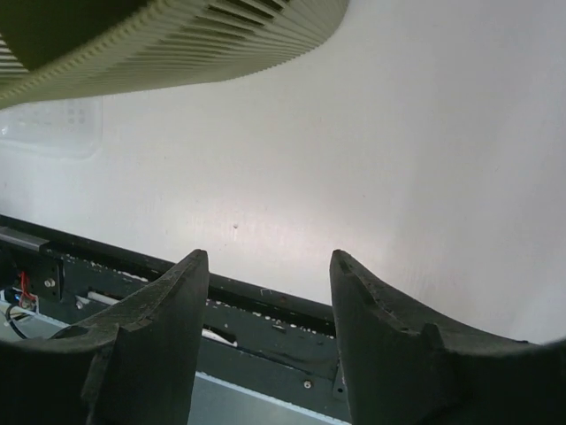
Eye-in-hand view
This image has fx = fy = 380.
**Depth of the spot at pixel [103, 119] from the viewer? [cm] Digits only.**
46.4

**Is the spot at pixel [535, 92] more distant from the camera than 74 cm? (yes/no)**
no

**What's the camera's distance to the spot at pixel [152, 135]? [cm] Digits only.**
45.3

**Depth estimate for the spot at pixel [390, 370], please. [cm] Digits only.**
7.8

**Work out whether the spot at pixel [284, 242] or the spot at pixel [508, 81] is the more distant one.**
spot at pixel [284, 242]

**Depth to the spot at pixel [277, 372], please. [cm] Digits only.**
49.7

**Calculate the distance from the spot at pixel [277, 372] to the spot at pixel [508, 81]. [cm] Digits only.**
41.7

